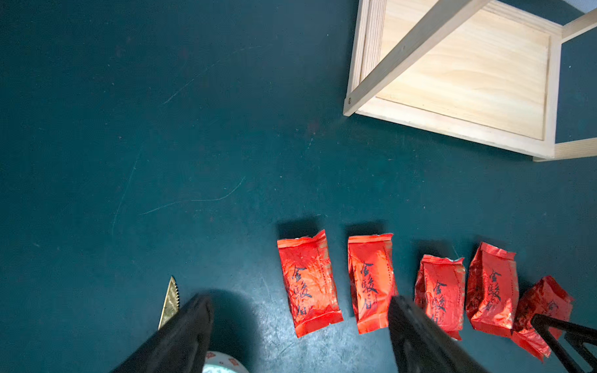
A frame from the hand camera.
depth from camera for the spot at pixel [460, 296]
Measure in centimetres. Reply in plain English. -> From the lens, the spot at pixel [460, 296] is about 26.1 cm away.
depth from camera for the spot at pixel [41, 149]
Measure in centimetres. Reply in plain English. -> From the lens, the spot at pixel [41, 149] is about 21.7 cm away.
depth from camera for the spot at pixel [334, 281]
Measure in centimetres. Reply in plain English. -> From the lens, the spot at pixel [334, 281] is about 26.4 cm away.
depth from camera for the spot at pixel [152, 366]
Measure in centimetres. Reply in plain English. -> From the lens, the spot at pixel [152, 366] is about 6.4 cm away.
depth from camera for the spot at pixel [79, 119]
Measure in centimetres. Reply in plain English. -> From the lens, the spot at pixel [79, 119] is about 22.3 cm away.
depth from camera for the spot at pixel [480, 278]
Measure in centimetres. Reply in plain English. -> From the lens, the spot at pixel [480, 278] is about 27.9 cm away.
